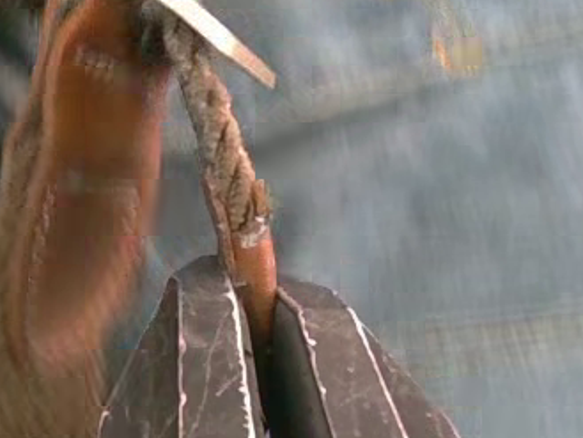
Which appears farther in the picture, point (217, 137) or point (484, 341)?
point (484, 341)

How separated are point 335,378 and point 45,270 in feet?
0.196

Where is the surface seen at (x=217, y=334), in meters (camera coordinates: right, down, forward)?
(-0.008, 0.012, 0.074)

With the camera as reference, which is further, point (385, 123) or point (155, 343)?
point (385, 123)

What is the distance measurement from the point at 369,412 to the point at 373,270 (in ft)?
0.353

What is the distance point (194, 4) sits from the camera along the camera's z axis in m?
0.099

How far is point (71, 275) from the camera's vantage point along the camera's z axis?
11.3 centimetres

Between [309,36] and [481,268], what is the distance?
77mm

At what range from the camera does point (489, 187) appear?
204 millimetres

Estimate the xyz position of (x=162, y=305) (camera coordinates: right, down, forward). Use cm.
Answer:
(-1.5, 1.0, 7.9)

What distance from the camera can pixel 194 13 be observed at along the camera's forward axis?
9.8cm

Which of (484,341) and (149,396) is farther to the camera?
(484,341)

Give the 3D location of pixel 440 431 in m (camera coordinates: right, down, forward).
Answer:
(0.014, 0.020, 0.069)

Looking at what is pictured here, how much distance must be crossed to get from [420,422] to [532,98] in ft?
0.575

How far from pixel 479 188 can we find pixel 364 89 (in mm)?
43

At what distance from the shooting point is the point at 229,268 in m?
0.089

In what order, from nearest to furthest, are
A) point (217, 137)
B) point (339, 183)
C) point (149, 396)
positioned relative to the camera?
point (149, 396) → point (217, 137) → point (339, 183)

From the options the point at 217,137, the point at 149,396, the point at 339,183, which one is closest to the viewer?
the point at 149,396

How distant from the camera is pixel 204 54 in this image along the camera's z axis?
0.099 m

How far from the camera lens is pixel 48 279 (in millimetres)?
112

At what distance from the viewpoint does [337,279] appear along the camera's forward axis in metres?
0.170

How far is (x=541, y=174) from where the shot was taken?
0.703 feet

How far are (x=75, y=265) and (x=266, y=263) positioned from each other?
0.131 feet
